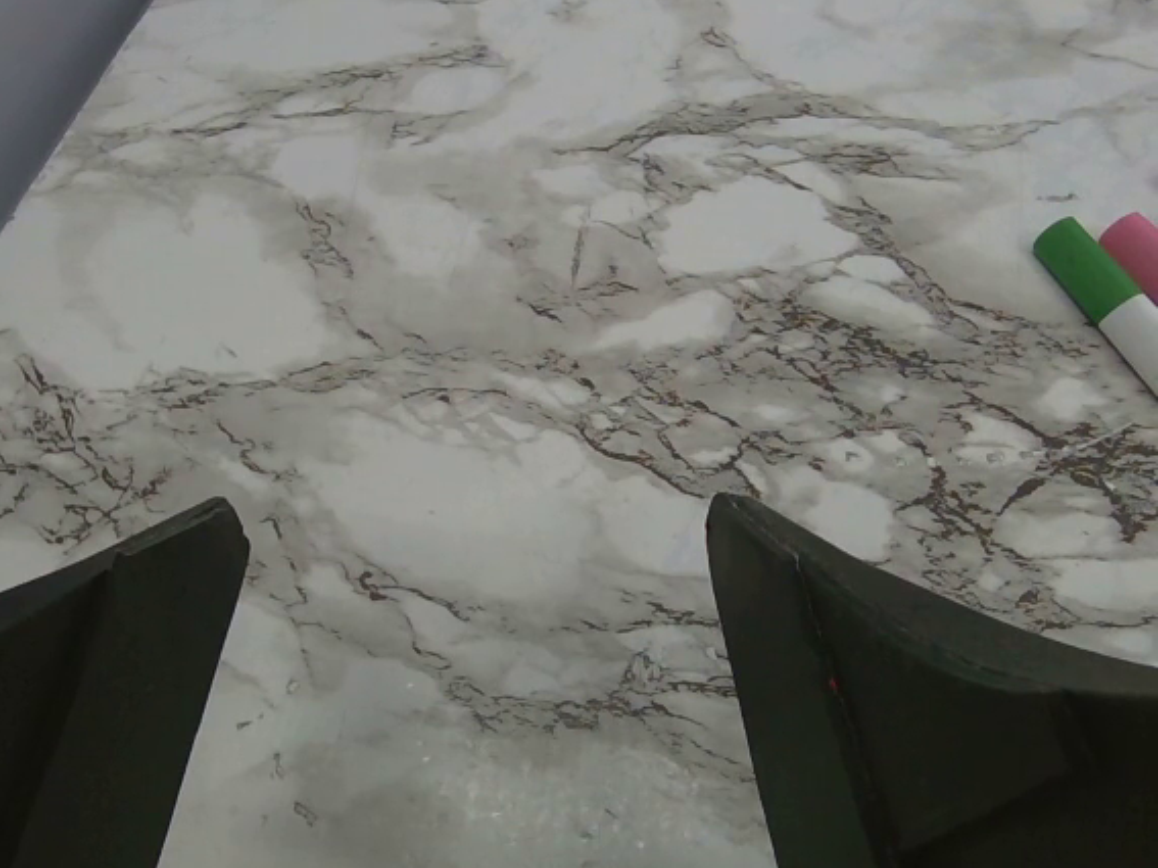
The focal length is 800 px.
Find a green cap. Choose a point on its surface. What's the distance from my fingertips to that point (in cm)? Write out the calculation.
Where the fingertips would meet: at (472, 515), depth ≈ 14.9 cm
Green cap: at (1087, 272), depth ≈ 21.2 cm
Forward = object depth − fingertip depth = 21.2 − 14.9 = 6.3 cm
Right of the fingertips ≈ 16.1 cm
Down from the fingertips ≈ -5.7 cm
Total distance = √(forward² + right² + down²) = √(6.3² + 16.1² + (-5.7)²) = 18.2 cm
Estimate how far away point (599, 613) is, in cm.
19.1
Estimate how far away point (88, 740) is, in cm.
9.4
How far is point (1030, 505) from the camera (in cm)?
19.0
